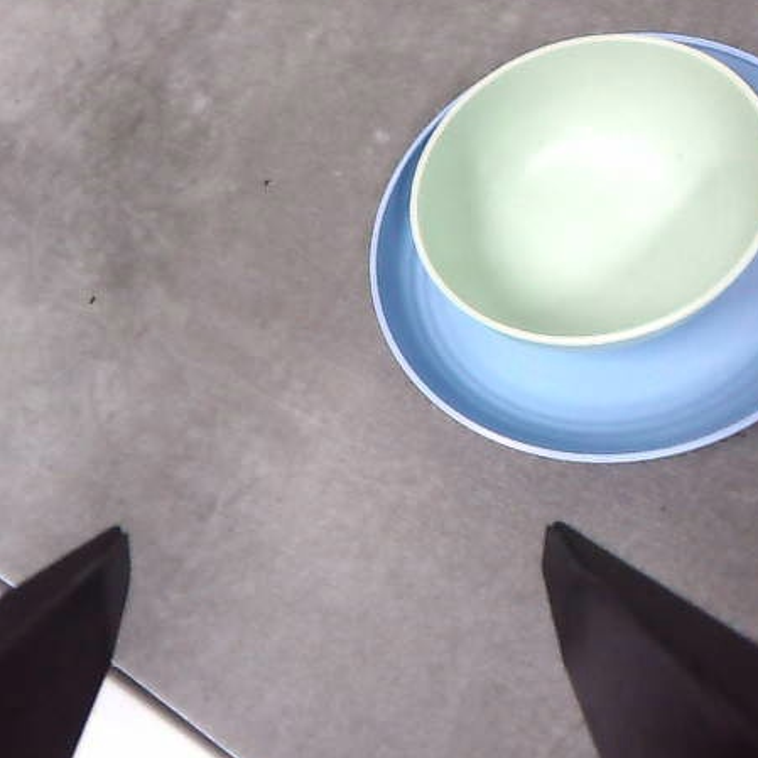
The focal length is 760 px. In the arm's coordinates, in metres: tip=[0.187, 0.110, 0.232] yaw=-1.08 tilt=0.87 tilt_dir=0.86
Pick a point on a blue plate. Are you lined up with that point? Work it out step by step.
Blue plate: pixel (677, 390)
Where the gripper would land if lowered straight down: (541, 646)
Gap right in the image: about 0.066 m
Gap up in the image: about 0.098 m
Image right, in the arm's axes = (cos(yaw), sin(yaw)) = (cos(-1.08), sin(-1.08)) = (0.471, -0.882)
Image up, in the arm's axes = (-sin(yaw), cos(yaw)) = (0.882, 0.471)
Move = gap right * image right + gap up * image up = 0.066 * (0.471, -0.882) + 0.098 * (0.882, 0.471) = (0.118, -0.012) m
Goal = tip + move = (0.187, 0.110) + (0.118, -0.012) = (0.305, 0.098) m
Distance to move = sqrt(0.118^2 + (-0.012)^2) = 0.119 m
Lined up (within 0.02 m)? 0.119 >= 0.02, so no
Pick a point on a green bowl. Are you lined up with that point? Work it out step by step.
Green bowl: pixel (598, 184)
Where the gripper would land if lowered straight down: (541, 646)
Gap right in the image: about 0.049 m
Gap up in the image: about 0.205 m
Image right, in the arm's axes = (cos(yaw), sin(yaw)) = (cos(-1.08), sin(-1.08)) = (0.471, -0.882)
Image up, in the arm's axes = (-sin(yaw), cos(yaw)) = (0.882, 0.471)
Move = gap right * image right + gap up * image up = 0.049 * (0.471, -0.882) + 0.205 * (0.882, 0.471) = (0.204, 0.053) m
Goal = tip + move = (0.187, 0.110) + (0.204, 0.053) = (0.391, 0.163) m
Distance to move = sqrt(0.204^2 + 0.053^2) = 0.211 m
Lined up (within 0.02 m)? 0.211 >= 0.02, so no
